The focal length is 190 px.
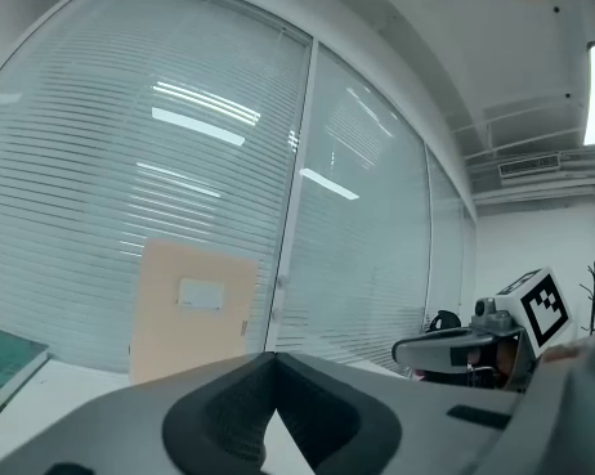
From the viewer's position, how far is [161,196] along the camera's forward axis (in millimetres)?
403

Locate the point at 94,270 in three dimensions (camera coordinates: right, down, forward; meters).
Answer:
(-0.445, 0.062, 0.293)

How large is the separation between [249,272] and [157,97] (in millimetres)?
551

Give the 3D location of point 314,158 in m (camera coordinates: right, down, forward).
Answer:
(0.065, -0.282, 0.686)

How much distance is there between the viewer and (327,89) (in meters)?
0.796

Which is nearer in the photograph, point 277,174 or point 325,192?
point 277,174

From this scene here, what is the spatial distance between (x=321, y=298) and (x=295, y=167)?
17.28 inches

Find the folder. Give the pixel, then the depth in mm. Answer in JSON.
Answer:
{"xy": [192, 309], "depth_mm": 331}

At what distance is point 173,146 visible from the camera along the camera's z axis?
1.402 ft

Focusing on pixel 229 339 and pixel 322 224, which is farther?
pixel 322 224

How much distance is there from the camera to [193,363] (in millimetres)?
315

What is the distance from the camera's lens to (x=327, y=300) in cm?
66.0

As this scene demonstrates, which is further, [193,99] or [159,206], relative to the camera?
[193,99]

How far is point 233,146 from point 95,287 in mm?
511

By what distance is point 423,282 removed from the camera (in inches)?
44.49

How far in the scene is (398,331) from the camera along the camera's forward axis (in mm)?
944

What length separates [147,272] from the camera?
0.293 m

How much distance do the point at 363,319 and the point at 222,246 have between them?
2.143 feet
